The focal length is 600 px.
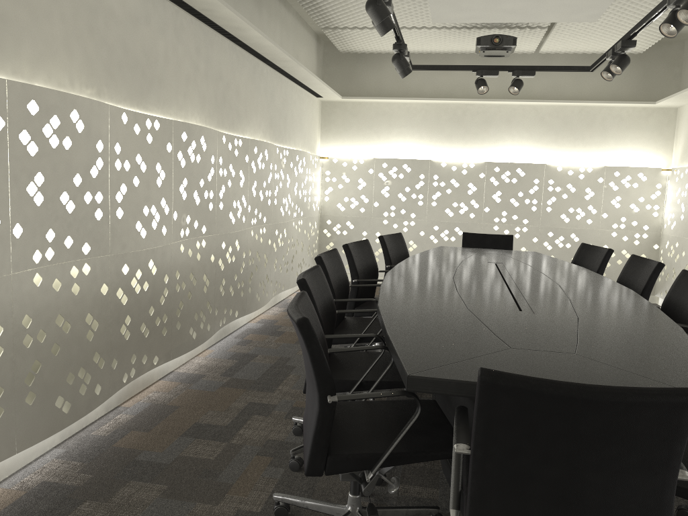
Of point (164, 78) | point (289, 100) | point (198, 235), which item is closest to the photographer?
point (164, 78)

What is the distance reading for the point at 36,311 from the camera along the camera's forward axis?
2196mm

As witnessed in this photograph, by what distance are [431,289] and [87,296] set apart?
4.86 feet

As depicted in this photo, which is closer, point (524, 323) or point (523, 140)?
point (524, 323)

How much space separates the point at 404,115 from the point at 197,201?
3513 millimetres

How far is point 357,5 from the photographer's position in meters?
4.64

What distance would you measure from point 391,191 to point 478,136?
3.62ft

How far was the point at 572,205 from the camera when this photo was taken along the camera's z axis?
619cm

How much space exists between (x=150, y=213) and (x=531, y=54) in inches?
189

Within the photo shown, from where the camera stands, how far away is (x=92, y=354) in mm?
2539

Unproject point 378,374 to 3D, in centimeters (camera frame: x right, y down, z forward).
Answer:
(13, 45, 232)

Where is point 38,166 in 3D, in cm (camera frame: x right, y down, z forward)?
(-110, -33, 214)

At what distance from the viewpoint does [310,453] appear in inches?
64.2

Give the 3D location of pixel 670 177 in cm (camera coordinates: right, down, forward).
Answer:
(326, -80, 595)

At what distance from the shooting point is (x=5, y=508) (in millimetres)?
1973

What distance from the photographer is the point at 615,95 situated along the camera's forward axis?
242 inches

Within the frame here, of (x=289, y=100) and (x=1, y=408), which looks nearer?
(x=1, y=408)

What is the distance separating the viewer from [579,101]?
19.6 feet

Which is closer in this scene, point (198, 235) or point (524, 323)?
point (524, 323)

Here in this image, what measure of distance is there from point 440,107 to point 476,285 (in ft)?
13.3

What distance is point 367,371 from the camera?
2.22 metres

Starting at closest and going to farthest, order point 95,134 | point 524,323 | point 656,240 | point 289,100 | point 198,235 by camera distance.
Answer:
point 524,323, point 95,134, point 198,235, point 289,100, point 656,240

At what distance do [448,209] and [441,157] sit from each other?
578 mm
